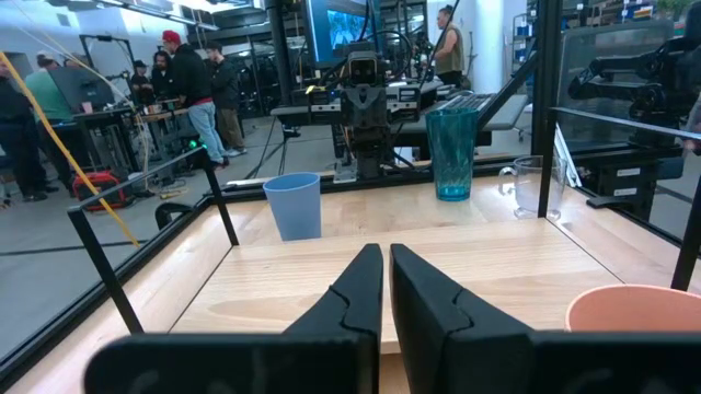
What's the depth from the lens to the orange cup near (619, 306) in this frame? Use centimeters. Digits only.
18.5

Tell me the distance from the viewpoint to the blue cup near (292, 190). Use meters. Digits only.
0.472

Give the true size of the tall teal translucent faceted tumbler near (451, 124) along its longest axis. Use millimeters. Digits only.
161

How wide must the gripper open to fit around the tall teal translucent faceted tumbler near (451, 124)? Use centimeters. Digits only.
7.2

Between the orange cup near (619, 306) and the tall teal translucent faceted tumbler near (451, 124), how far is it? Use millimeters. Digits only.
447

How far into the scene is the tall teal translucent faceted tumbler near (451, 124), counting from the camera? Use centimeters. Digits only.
59.1

